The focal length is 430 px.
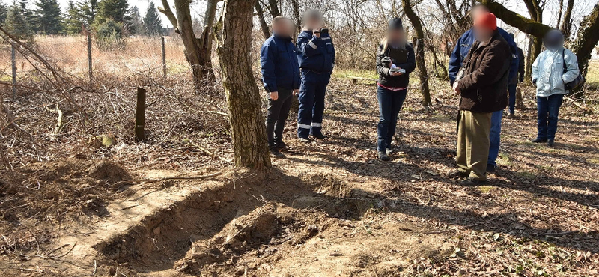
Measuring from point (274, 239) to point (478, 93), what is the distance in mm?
2669

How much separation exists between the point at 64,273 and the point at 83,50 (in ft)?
55.3

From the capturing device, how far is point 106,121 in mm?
6809

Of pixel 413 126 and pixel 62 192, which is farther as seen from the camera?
pixel 413 126

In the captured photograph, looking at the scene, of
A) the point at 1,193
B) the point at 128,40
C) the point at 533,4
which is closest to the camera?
the point at 1,193

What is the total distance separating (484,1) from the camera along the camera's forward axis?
1093 cm

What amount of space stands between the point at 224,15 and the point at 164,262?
250 cm

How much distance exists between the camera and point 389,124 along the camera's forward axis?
20.1 ft

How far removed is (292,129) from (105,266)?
16.2 feet

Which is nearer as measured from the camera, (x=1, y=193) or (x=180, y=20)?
(x=1, y=193)

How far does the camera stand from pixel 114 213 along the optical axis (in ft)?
13.1

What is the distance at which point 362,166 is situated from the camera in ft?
18.7

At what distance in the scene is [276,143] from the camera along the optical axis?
627 centimetres

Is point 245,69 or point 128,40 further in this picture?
point 128,40

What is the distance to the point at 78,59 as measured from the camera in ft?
49.4

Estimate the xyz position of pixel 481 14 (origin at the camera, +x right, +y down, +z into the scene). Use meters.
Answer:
(1.96, -1.33, 4.61)

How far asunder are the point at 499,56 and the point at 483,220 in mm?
1712

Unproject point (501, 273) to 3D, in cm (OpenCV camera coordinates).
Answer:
(155, 104, 329)

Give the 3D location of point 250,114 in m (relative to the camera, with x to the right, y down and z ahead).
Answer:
(-0.55, -0.26, 4.77)

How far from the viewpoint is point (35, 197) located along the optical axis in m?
4.02

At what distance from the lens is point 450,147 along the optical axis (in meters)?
6.85

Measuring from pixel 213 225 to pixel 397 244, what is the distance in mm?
1806

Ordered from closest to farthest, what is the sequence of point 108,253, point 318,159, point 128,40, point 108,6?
point 108,253 < point 318,159 < point 128,40 < point 108,6
